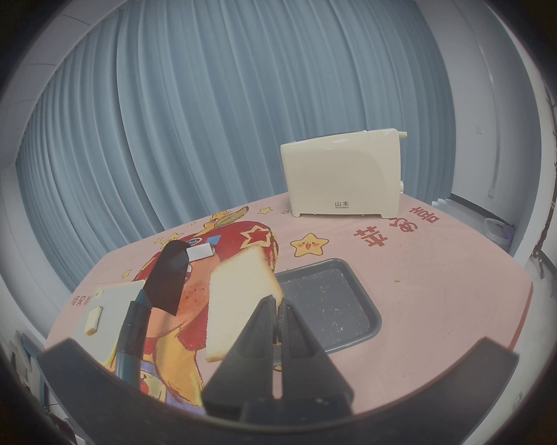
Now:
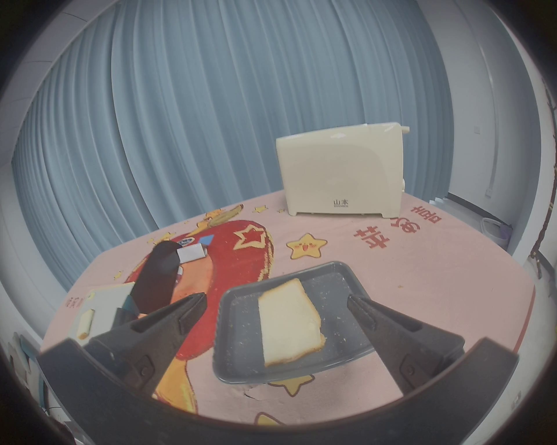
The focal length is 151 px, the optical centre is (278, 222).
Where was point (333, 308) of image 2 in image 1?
[333, 301]
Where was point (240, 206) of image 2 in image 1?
[246, 208]
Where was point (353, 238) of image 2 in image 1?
[353, 237]
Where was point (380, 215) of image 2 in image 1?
[379, 216]
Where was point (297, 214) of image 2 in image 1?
[300, 215]
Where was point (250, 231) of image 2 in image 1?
[256, 231]
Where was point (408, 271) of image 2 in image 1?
[405, 268]
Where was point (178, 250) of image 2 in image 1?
[187, 249]
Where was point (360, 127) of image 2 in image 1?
[359, 133]
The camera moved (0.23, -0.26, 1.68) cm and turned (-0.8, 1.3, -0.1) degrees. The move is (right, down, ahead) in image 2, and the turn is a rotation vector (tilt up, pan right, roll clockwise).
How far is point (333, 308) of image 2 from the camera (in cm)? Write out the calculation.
Match in image 1: (333, 301)
Lens distortion: too large to triangulate
Depth: about 13.5 cm
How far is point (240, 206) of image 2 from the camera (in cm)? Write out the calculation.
Match in image 1: (246, 208)
Lens distortion: small
Corrected for the turn = (246, 208) rotated by (0.8, -1.3, 0.1) degrees = (242, 206)
Shift in x = 242 - 240 = 2 px, too small to triangulate
Depth: about 44.9 cm
